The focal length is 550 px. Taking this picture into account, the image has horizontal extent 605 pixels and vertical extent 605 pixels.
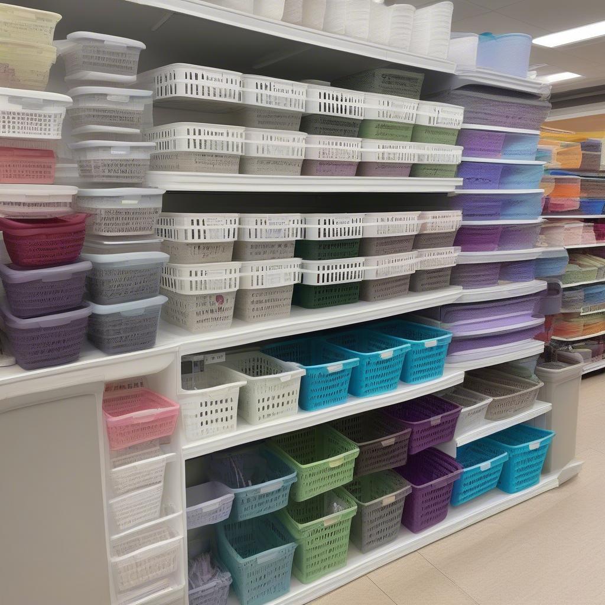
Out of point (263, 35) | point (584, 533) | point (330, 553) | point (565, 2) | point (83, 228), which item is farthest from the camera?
point (565, 2)

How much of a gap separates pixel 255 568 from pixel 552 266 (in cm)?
259

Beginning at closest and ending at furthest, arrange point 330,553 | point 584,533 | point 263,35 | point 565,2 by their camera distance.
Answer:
1. point 263,35
2. point 330,553
3. point 584,533
4. point 565,2

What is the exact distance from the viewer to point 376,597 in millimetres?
2141

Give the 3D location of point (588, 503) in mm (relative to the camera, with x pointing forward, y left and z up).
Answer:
(2818, -1455, -1020)

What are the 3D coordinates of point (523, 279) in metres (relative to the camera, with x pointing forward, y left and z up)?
(2.82, -1.12, 0.12)

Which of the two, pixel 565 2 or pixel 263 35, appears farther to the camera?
pixel 565 2

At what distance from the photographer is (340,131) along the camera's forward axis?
2.05 m

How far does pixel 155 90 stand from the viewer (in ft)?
5.62

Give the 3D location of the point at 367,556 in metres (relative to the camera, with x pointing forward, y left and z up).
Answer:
(2.27, -0.27, -1.04)

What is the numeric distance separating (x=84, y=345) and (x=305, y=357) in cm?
105

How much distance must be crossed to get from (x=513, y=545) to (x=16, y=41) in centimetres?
264

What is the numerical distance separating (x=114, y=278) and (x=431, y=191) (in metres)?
1.37

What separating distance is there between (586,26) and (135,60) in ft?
18.0

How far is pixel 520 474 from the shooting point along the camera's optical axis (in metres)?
2.78

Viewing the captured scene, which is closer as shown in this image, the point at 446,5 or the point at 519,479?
the point at 446,5

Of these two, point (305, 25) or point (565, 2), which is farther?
point (565, 2)

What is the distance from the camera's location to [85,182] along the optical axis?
1647 millimetres

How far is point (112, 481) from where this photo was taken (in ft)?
5.23

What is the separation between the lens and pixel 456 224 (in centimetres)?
244

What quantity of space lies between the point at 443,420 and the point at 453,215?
34.9 inches

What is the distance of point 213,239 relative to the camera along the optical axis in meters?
1.77

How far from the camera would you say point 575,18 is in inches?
205
